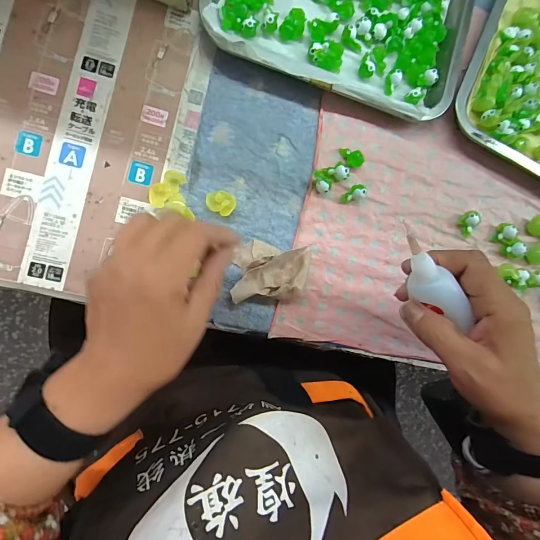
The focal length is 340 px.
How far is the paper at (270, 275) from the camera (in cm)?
32.5
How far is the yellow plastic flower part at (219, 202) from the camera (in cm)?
32.4
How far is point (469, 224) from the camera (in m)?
0.36
